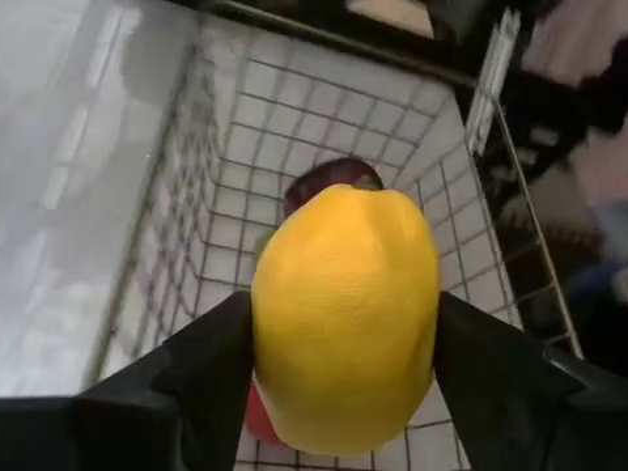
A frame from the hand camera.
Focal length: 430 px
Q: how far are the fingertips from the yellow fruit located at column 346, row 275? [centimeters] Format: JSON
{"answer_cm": 2.6}
